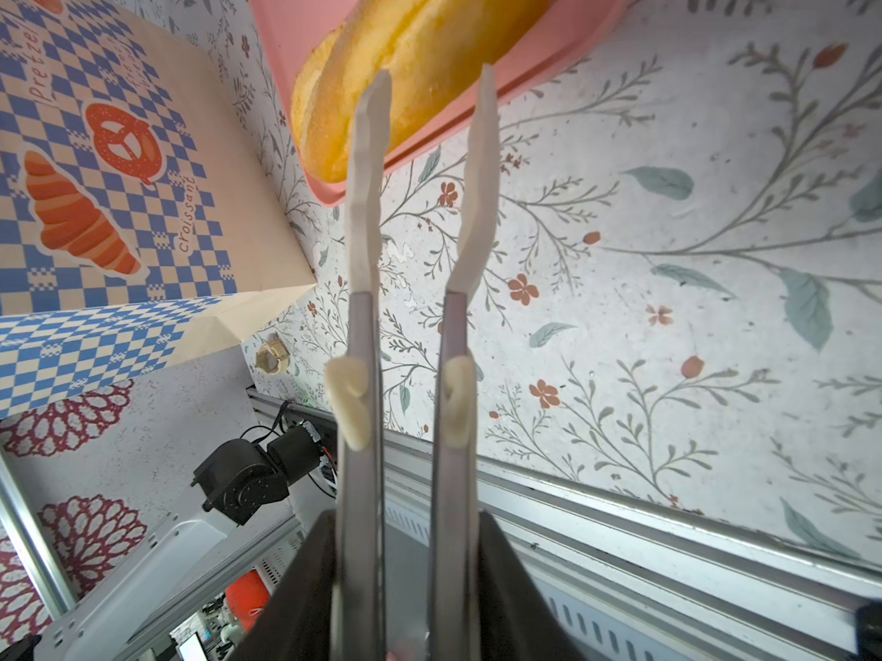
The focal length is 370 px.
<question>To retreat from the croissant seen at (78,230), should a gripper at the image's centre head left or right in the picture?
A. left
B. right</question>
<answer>B</answer>
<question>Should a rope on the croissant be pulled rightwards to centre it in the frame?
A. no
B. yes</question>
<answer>B</answer>
